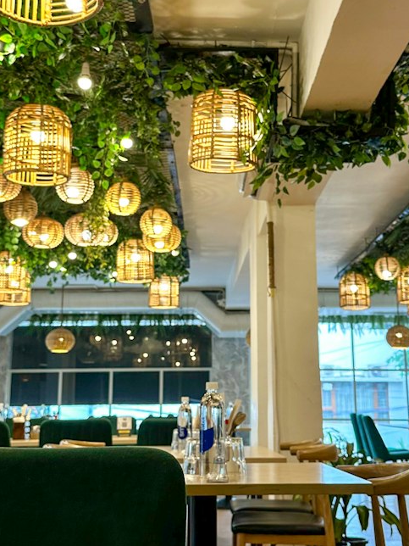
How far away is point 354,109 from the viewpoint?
4.79m

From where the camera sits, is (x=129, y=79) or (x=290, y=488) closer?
(x=290, y=488)

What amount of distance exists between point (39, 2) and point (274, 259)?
11.9ft

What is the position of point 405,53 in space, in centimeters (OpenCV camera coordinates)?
(121, -132, 493)

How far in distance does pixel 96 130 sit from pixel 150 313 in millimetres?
10476

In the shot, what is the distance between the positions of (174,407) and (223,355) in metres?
1.39

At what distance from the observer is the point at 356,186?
8.26 m

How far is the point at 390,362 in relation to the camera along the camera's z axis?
52.4 feet

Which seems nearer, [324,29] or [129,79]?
[324,29]

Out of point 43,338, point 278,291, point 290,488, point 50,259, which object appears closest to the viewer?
point 290,488

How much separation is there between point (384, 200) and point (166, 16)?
15.3 feet

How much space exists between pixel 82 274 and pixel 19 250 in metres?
4.04

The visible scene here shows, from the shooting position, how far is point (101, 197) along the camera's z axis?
23.3 ft

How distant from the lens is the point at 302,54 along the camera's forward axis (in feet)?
15.9

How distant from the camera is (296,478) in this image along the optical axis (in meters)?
2.68

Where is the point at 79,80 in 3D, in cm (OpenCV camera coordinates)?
(-74, -113, 491)

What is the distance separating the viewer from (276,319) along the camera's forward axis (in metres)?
5.96

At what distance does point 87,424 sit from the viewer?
519cm

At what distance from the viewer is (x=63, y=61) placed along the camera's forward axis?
4680 millimetres

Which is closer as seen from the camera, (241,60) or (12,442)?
(241,60)

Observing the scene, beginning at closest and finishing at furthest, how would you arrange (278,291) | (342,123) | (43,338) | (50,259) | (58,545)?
(58,545) < (342,123) < (278,291) < (50,259) < (43,338)

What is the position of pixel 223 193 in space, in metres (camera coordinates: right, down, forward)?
(0.20, -0.80, 8.40)

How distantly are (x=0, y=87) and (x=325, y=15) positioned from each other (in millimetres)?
2033
